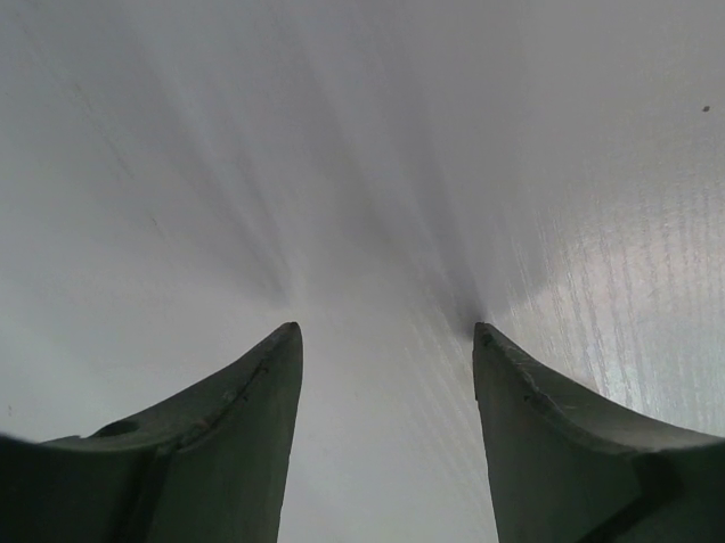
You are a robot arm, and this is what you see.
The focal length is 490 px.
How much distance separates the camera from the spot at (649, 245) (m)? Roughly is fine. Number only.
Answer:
0.12
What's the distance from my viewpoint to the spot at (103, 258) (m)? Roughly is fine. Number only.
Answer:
0.17
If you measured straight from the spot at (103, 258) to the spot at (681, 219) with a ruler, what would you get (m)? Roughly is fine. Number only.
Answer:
0.17
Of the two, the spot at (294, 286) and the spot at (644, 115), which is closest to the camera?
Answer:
spot at (644, 115)
